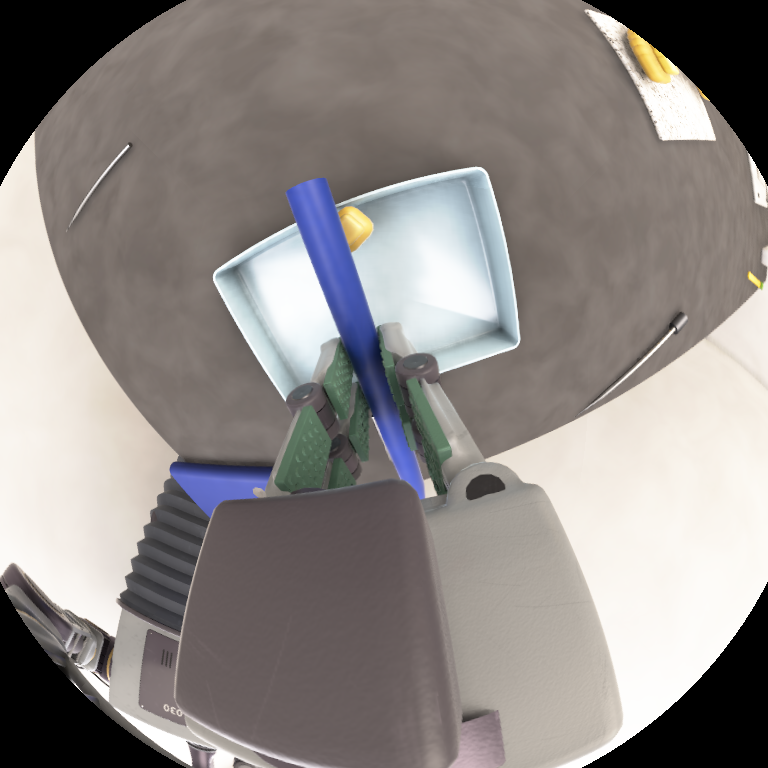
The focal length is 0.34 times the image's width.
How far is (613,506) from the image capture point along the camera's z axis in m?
0.607

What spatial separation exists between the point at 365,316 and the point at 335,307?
0.014 meters

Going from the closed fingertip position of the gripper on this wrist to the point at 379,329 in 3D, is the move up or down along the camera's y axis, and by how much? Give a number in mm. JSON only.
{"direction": "up", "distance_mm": 29}

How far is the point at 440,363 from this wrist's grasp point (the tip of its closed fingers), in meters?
0.063

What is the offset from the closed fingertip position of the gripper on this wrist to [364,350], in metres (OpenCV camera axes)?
(-0.004, -0.017, -0.014)

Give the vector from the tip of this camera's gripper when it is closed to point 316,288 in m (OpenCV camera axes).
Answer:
(-0.040, -0.065, 0.026)

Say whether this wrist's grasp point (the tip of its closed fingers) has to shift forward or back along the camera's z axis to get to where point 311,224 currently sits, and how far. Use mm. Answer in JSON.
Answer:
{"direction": "back", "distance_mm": 50}

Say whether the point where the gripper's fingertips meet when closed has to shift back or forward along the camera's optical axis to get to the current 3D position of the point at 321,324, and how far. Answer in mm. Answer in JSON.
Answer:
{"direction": "forward", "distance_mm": 40}

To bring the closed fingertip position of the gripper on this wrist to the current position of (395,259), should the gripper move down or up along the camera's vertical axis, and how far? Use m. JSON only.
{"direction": "up", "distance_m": 0.081}

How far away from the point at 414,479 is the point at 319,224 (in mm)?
180

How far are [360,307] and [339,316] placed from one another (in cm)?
1.0

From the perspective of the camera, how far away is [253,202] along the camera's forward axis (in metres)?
0.125

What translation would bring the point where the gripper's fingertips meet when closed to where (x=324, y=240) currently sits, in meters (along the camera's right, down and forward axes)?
(-0.018, -0.058, -0.045)

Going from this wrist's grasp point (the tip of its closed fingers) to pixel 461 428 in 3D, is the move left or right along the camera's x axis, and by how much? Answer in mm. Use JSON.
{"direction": "right", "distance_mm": 27}

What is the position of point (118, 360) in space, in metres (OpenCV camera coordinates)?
(-0.281, -0.025, 0.172)

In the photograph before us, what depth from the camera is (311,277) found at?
0.515 feet

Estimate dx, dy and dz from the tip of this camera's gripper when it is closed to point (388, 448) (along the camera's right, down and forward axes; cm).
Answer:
(0.8, 4.2, 3.5)

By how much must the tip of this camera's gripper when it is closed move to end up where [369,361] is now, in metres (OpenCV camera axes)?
(-0.002, -0.012, -0.010)

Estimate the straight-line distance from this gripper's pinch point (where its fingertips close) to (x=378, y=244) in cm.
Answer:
9.0

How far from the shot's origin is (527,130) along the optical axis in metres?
0.099
